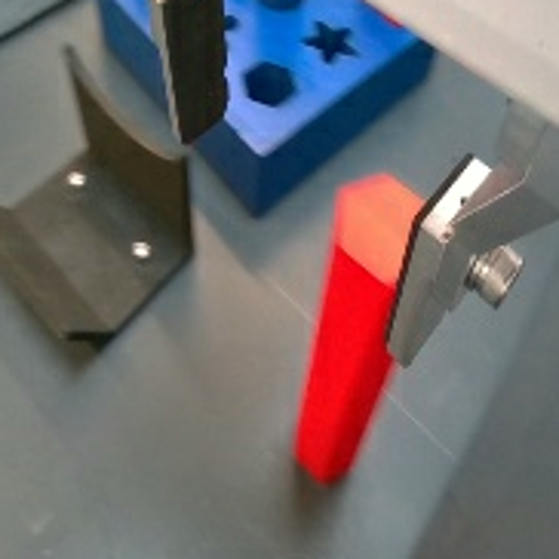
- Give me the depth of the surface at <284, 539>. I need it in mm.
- 267 millimeters
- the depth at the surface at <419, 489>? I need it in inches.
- 11 inches
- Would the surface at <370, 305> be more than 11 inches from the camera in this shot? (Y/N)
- N
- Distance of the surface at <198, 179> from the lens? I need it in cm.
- 39 centimeters
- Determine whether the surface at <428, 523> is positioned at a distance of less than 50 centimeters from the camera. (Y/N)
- Y
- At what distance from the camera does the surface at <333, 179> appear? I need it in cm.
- 40 centimeters
